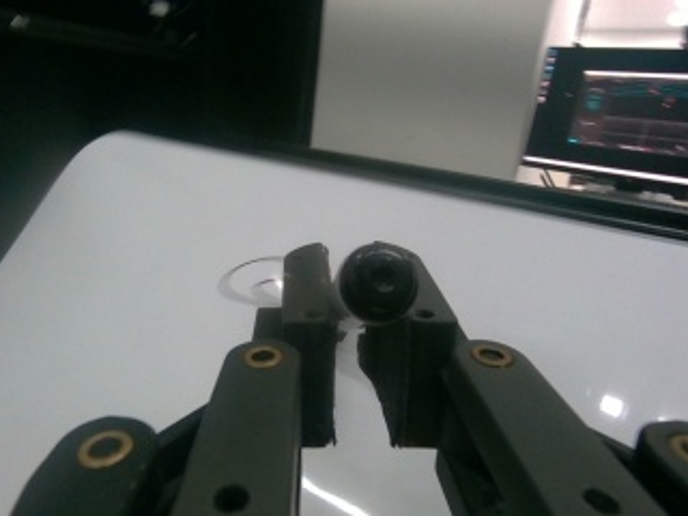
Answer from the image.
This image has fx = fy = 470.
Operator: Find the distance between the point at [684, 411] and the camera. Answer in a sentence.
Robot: The photo places the point at [684, 411] at a depth of 14.3 cm.
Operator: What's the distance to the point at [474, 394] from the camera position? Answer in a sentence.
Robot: The z-distance from the camera to the point at [474, 394] is 6.6 cm.
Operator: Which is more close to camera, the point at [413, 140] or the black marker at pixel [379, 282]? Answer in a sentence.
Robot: When the point at [413, 140] and the black marker at pixel [379, 282] are compared by distance to the camera, the closer is the black marker at pixel [379, 282].
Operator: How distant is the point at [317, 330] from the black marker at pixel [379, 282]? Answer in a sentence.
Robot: Measured point to point, the black marker at pixel [379, 282] and the point at [317, 330] are 1.4 cm apart.
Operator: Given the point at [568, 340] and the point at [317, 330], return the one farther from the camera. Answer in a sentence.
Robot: Between the point at [568, 340] and the point at [317, 330], the object deeper in the scene is the point at [568, 340].
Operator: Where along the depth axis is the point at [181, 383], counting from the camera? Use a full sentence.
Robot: The distance between the camera and the point at [181, 383] comes out to 18.3 cm.
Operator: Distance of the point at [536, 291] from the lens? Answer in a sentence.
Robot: Along the camera's viewing axis, the point at [536, 291] is 17.0 cm out.
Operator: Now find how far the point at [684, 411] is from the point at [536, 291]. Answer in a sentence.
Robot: The segment joining the point at [536, 291] and the point at [684, 411] has a length of 5.3 cm.
